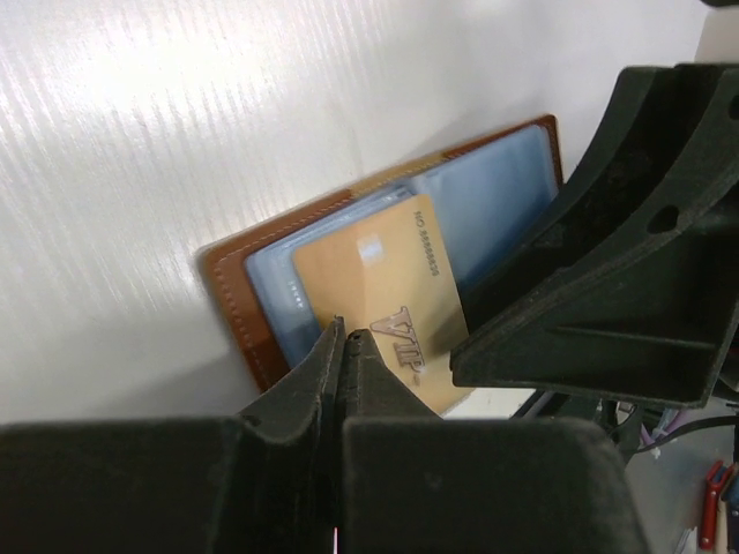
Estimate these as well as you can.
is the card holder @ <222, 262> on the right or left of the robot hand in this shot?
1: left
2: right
1
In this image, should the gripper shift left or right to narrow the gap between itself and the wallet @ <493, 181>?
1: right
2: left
1
